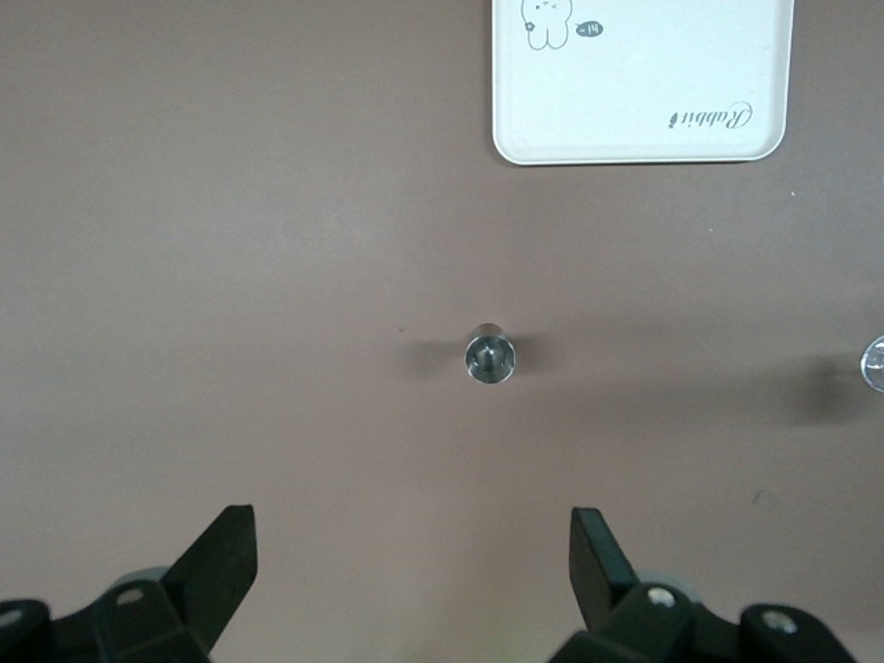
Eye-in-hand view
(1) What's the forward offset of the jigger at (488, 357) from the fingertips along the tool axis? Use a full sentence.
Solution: Counting only the direction the gripper points, the jigger at (488, 357) is ahead of the jaw tips by 14 inches.
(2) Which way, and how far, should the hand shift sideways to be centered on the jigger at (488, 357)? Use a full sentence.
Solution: The lateral offset of the jigger at (488, 357) from the gripper fingertips is 2 inches right.
